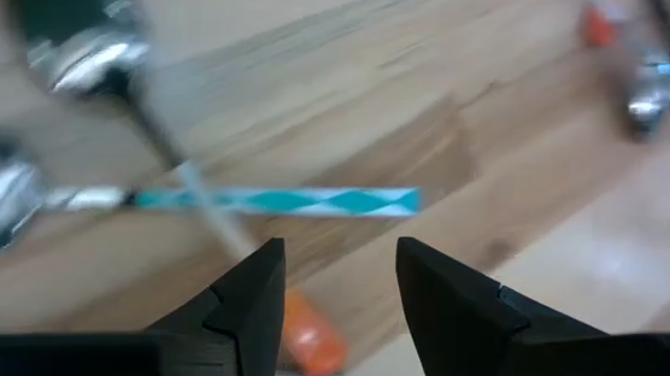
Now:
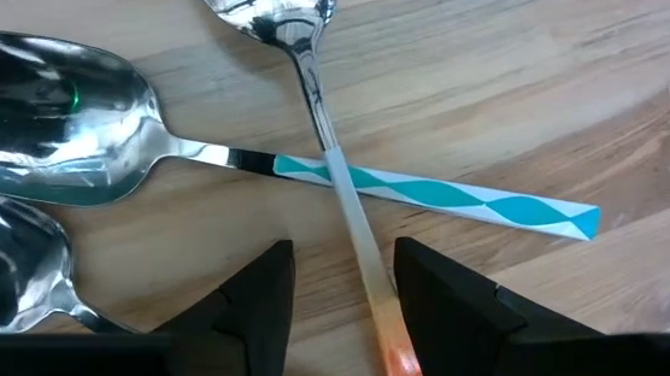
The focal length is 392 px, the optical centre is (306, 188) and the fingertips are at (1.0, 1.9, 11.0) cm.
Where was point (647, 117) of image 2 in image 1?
[442, 115]
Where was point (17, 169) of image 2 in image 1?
out of view
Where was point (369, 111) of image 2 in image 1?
[215, 142]
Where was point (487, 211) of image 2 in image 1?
[328, 207]
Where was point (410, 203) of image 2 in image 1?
[263, 211]
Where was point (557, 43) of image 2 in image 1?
[361, 68]
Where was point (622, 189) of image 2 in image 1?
[435, 171]
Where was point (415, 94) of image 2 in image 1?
[252, 122]
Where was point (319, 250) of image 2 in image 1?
[193, 262]
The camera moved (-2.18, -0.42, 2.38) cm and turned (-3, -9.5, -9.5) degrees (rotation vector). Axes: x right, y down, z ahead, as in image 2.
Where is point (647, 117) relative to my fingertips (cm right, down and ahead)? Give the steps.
Match in image 1: (442, 115)
Lens distortion: small
Corrected for the turn = (442, 115) rotated by (3, 9.5, 9.5) degrees = (535, 118)
Shift in x = 535 - 647 = -112 px
Pixels from centre = 535 - 306 = 229 px
Depth = (focal length · move right - pixels from centre · move ahead) / shift = (392 · (-2.18) - 229 · 2.38) / (-112) = (-854.56 - 545.02) / (-112) = -1399.58 / (-112) = 12.5 cm
Right of the camera ≈ 11.1 cm
Down from the camera ≈ -2.3 cm
From the fingertips = (right, down, depth) - fingertips = (11.1, -2.3, 12.5) - (1.0, 1.9, 11.0) = (10.1, -4.2, 1.5) cm
Is that point where the fingertips would close? no
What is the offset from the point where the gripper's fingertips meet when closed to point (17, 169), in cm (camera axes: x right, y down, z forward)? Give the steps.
Match in image 1: out of view, so can't triangulate
Estimated depth ≈ 9.0 cm
Right of the camera = (x - centre x) · depth / focal length = (17 - 306) · 9.0 / 392 = -6.6 cm
Down from the camera = (y - centre y) · depth / focal length = (169 - 188) · 9.0 / 392 = -0.4 cm
From the fingertips = (right, down, depth) - fingertips = (-6.6, -0.4, 9.0) - (1.0, 1.9, 11.0) = (-7.6, -2.3, -2.0) cm
Is that point where the fingertips would close? no
